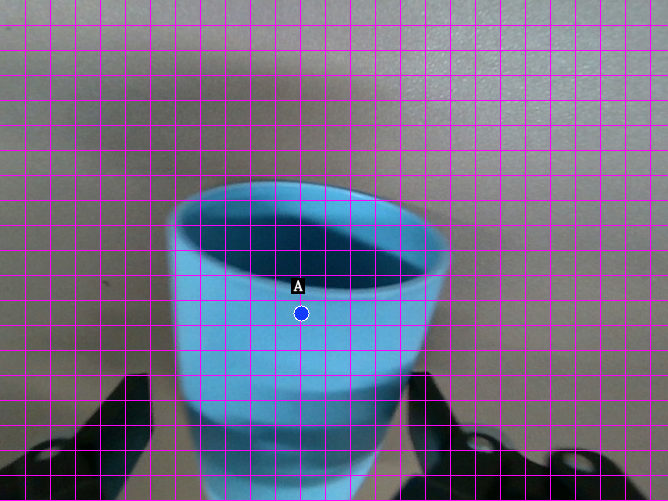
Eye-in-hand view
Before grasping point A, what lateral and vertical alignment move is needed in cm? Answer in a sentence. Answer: To face point A head-on, the hand should translate 0.8 centimeters to the right and 4.3 centimeters up.
